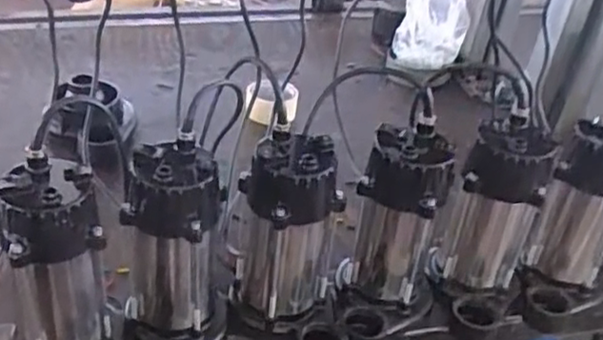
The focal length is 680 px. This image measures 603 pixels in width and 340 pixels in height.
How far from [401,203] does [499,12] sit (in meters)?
0.704

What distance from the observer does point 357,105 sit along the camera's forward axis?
135.0 centimetres

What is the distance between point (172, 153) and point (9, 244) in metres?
0.178

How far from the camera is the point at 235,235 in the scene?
95.1cm

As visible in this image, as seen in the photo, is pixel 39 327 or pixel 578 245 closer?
pixel 39 327

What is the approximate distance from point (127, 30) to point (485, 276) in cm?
95.3

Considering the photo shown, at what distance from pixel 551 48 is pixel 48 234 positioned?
918mm

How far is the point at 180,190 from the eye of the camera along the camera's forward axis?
64.5 cm

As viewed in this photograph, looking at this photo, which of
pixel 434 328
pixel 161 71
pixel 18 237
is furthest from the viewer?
pixel 161 71

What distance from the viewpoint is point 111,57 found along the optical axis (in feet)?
4.317

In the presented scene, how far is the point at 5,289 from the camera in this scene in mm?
801

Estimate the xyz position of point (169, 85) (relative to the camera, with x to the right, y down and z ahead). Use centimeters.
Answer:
(-25.4, -16.2, 129.4)

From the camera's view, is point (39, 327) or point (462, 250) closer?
point (39, 327)

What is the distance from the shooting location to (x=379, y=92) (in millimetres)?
1363

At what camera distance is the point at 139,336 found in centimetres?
72.8

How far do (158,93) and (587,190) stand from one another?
79.1cm

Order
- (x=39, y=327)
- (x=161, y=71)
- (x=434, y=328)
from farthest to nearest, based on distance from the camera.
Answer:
1. (x=161, y=71)
2. (x=434, y=328)
3. (x=39, y=327)

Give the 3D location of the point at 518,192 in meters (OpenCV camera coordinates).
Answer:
(0.238, 0.026, 0.771)

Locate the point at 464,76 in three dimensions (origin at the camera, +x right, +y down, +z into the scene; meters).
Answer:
(0.314, -0.180, 1.362)

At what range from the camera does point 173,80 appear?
4.249 feet

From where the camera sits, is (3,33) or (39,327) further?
(3,33)

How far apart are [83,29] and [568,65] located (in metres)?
0.940

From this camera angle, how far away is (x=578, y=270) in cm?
87.3
